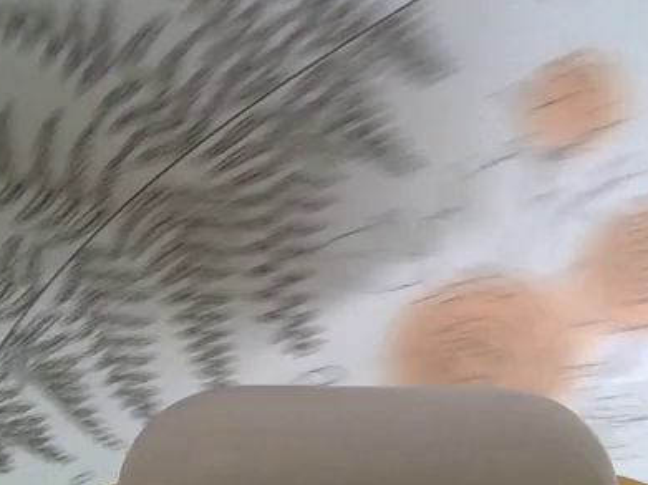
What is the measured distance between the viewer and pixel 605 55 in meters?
0.126

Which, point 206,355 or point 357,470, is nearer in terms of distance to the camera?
point 357,470

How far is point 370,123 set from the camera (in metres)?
0.131

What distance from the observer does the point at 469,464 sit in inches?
2.59

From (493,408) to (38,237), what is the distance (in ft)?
0.347

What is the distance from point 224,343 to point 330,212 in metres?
0.038

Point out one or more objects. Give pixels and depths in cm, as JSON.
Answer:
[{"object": "white case", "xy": [362, 484], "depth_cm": 6.5}]

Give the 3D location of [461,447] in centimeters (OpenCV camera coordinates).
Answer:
(1.5, 2.2, 6.7)

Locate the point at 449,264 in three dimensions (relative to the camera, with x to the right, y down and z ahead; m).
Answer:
(0.027, 0.005, 0.137)

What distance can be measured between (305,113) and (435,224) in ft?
0.115

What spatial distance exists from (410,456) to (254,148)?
82 mm

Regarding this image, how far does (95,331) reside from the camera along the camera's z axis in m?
0.144

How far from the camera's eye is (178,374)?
0.146 m

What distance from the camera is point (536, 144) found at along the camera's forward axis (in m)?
0.130

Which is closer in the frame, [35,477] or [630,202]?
[630,202]

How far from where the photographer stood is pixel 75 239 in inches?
5.46

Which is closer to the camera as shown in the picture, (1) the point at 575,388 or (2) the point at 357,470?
(2) the point at 357,470

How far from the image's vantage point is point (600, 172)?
5.17 inches
